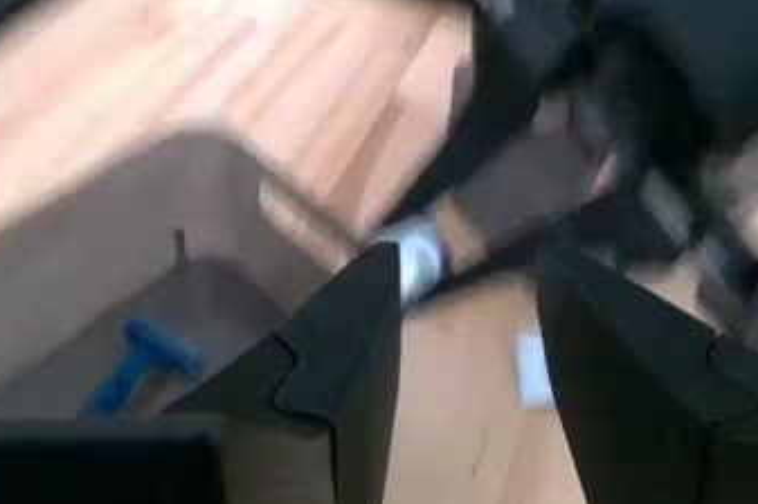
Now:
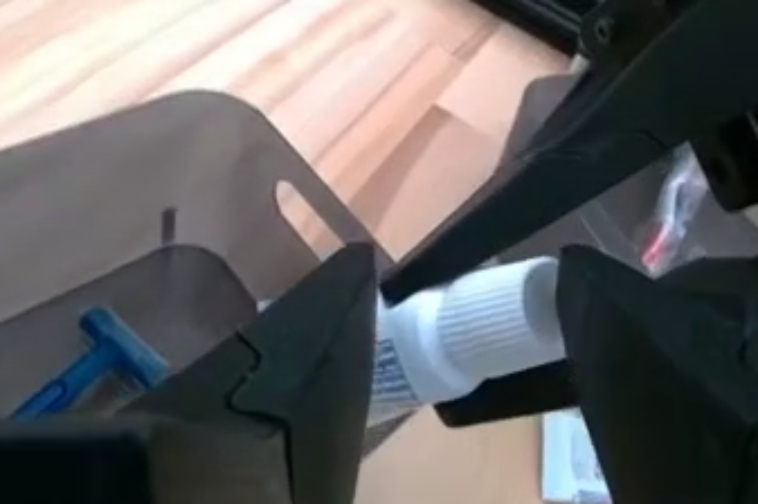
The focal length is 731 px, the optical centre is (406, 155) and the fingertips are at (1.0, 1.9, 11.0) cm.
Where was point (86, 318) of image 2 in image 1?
[126, 328]
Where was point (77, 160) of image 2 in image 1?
[93, 209]
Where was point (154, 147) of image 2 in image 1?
[153, 185]
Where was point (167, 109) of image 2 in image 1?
[157, 155]
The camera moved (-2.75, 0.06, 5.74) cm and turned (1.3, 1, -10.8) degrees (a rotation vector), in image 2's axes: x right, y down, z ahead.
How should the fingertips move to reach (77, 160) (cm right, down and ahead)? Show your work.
In image 1: (93, 209)
Lens distortion: small
Corrected for the turn = (93, 209) rotated by (-1.3, -1, 10.8) degrees = (71, 165)
Parallax in x = 71 - 77 = -6 px, too small to triangulate
Estimated depth ≈ 24.5 cm
Right of the camera = (x - centre x) × depth / focal length = (77 - 406) × 24.5 / 731 = -11.0 cm
Down from the camera = (y - centre y) × depth / focal length = (160 - 155) × 24.5 / 731 = 0.2 cm
Offset = (right, down, depth) - fingertips = (-11.0, 0.2, 24.5) - (1.0, 1.9, 11.0) = (-12.0, -1.7, 13.5) cm
Would the fingertips close on that exact spot? no
